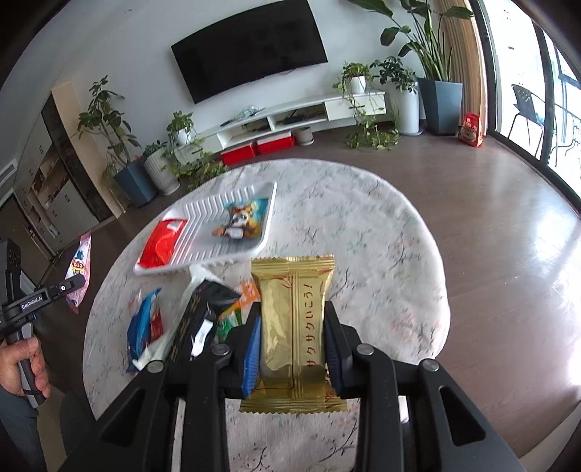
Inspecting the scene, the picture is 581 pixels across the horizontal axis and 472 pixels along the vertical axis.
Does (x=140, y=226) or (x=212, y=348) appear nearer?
(x=212, y=348)

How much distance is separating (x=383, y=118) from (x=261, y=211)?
80.16 inches

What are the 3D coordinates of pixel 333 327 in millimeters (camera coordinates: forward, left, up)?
(92, -18, -33)

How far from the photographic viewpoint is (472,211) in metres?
0.881

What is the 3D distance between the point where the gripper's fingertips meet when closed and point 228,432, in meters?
0.153

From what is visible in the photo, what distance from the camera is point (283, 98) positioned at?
177.1 centimetres

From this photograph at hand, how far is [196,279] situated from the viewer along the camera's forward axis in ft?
0.869

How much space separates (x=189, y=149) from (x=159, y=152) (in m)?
0.356

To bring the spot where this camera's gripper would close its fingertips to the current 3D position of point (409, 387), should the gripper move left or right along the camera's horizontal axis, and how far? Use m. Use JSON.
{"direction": "right", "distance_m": 0.040}

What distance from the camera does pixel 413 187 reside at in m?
1.125

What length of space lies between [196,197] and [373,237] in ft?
1.552

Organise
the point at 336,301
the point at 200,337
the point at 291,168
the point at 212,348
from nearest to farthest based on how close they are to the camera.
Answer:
the point at 212,348, the point at 200,337, the point at 336,301, the point at 291,168

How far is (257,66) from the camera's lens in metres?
1.485

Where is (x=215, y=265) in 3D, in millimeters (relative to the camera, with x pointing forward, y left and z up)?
(330, 117, -20)

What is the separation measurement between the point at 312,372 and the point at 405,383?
4.1 cm

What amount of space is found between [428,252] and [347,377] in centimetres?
23.2

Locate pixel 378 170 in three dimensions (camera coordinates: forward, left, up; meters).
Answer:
(1.330, -0.575, 0.546)

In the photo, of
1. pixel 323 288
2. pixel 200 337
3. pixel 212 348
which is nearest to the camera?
pixel 212 348

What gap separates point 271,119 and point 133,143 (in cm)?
154.2

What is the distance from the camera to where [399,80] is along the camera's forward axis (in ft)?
4.129

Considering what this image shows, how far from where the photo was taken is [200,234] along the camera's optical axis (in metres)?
0.407

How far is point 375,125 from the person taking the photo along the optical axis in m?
1.554

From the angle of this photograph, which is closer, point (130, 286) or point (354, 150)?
point (130, 286)

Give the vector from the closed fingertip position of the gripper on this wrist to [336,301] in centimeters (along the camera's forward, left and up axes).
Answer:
(10.7, -4.7, -1.7)

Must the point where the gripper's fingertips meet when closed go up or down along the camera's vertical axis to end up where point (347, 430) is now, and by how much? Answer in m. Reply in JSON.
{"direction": "down", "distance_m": 0.109}

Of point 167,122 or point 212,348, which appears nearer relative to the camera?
point 212,348

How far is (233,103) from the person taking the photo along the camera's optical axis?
70.11 inches
